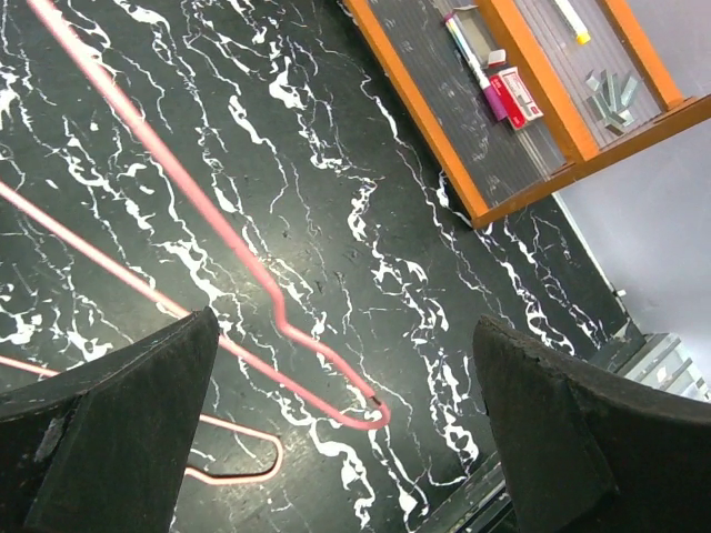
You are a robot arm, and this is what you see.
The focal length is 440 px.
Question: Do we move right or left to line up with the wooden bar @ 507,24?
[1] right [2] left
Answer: 1

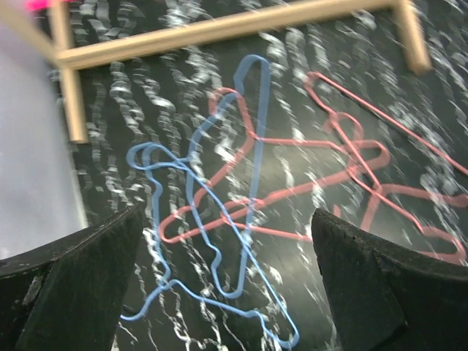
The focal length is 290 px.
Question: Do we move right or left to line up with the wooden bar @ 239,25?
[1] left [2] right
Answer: 2

